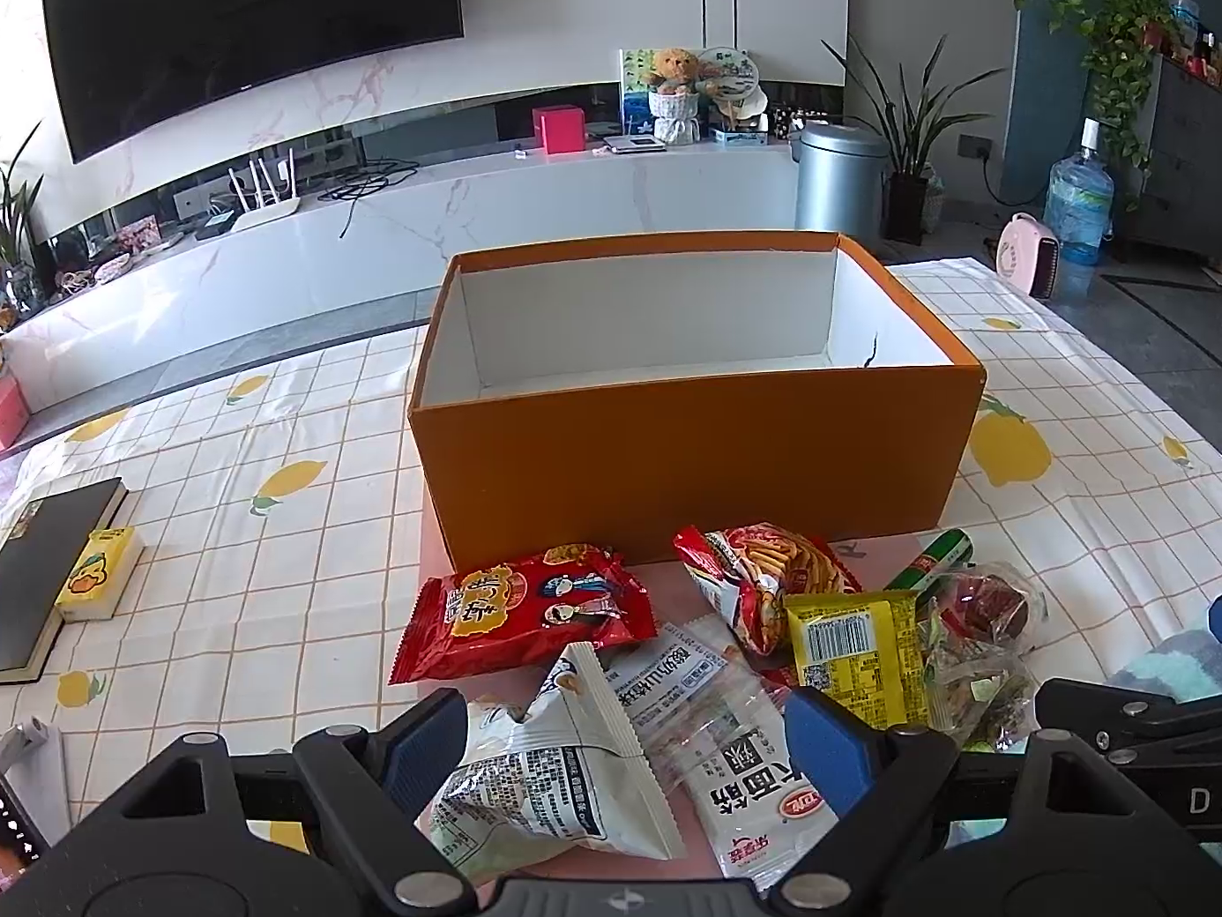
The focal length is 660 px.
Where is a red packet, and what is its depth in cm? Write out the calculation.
Location: (527, 609)
Opposite edges: (403, 634), (642, 585)
Size in pixels = √((642 − 403)² + (634 − 585)²) = 244 px
True size ≈ 12.3 cm
Distance = focal length × true size / size in pixels = 660 × 12.3 / 244 = 33.3 cm
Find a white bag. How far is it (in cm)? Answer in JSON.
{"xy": [543, 774], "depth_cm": 21.4}
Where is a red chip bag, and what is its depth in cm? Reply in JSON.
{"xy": [764, 577], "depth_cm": 29.3}
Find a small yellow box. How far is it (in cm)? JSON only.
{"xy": [99, 571], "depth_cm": 35.2}
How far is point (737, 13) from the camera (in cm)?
147.4
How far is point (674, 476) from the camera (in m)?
0.33
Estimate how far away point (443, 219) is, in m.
1.54
